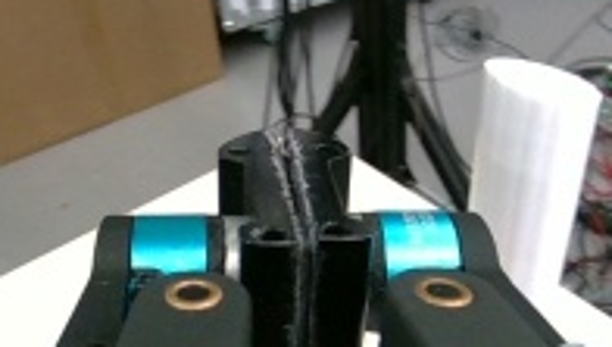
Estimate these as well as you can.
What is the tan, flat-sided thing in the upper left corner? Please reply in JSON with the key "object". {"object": "cardboard box or panel"}
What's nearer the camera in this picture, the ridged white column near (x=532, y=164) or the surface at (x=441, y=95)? the ridged white column near (x=532, y=164)
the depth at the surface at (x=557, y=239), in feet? 0.5 ft
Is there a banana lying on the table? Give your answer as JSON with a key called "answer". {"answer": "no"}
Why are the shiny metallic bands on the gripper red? They're not red; they're turquoise blue.
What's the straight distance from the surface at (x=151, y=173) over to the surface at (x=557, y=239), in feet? 5.3 ft
